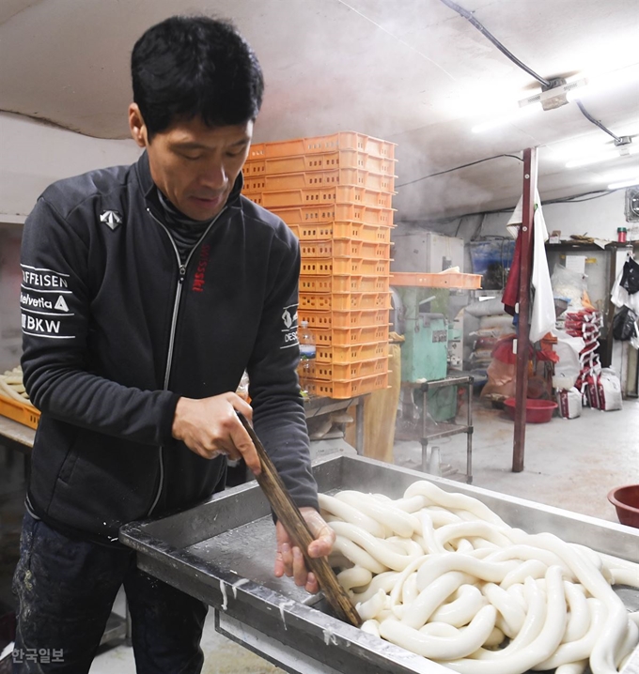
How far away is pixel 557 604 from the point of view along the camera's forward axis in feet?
3.58

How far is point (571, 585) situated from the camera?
1.15m

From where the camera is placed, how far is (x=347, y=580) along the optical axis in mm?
1247

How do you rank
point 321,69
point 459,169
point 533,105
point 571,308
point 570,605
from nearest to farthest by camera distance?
point 570,605 < point 321,69 < point 533,105 < point 459,169 < point 571,308

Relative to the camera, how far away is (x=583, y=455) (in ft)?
17.7

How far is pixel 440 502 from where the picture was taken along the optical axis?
1.47 meters

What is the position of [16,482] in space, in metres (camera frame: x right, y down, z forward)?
(-1.65, 0.79, 3.16)

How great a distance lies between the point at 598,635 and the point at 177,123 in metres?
1.15

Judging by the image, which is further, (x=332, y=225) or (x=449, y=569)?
(x=332, y=225)

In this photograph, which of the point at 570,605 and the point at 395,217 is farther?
the point at 395,217

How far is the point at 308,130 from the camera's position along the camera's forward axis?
14.3ft

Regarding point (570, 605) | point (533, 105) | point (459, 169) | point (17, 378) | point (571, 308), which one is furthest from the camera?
point (571, 308)

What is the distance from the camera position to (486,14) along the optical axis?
3.00 metres

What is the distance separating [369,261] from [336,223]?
0.32 meters

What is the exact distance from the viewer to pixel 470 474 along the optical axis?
460cm

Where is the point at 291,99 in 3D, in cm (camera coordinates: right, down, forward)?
(-18, -155, 378)

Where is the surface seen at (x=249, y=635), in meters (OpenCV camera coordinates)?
(-0.13, 0.56, 1.08)

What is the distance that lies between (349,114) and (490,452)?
3297 millimetres

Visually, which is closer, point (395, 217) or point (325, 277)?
point (325, 277)

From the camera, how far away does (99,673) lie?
7.50 feet

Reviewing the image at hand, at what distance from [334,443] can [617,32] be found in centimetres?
283

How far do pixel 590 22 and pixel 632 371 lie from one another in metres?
6.53

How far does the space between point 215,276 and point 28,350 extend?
40 cm
